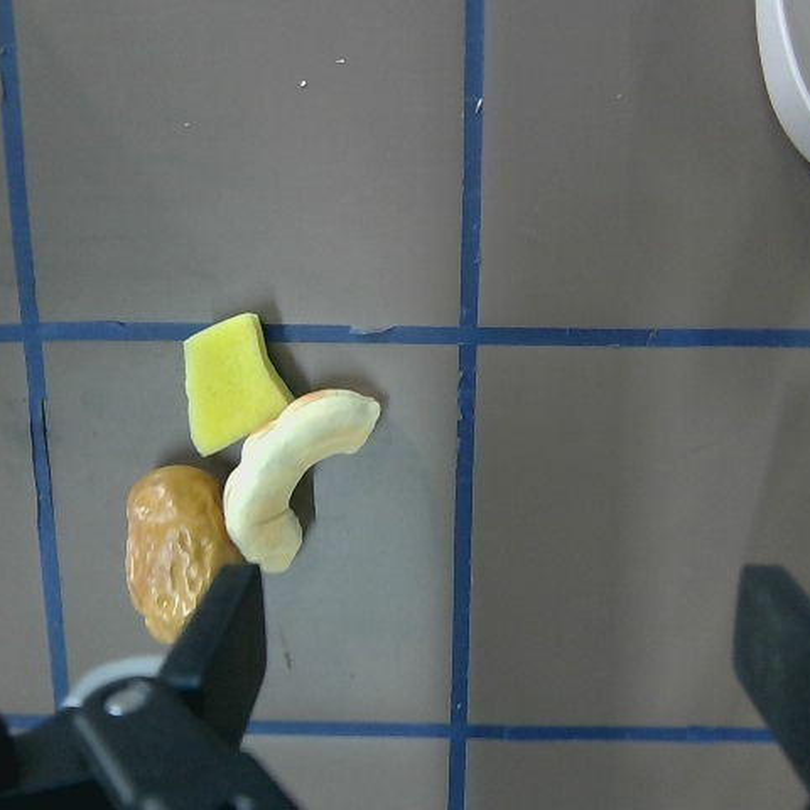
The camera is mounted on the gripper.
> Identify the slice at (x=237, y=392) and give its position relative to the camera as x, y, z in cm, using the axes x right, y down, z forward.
(-10.8, -0.6, 42.1)
